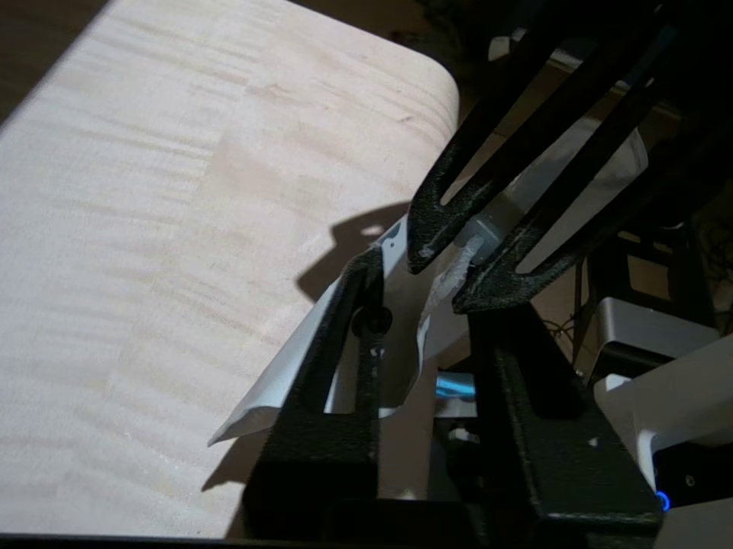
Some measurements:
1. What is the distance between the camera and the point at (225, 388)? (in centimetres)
18.6 centimetres
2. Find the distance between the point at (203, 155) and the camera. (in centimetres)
23.7 centimetres
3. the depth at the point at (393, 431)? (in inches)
7.9 inches
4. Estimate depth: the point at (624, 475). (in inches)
2.7 inches
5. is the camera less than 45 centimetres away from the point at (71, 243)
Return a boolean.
true
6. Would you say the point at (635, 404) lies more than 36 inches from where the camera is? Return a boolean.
false
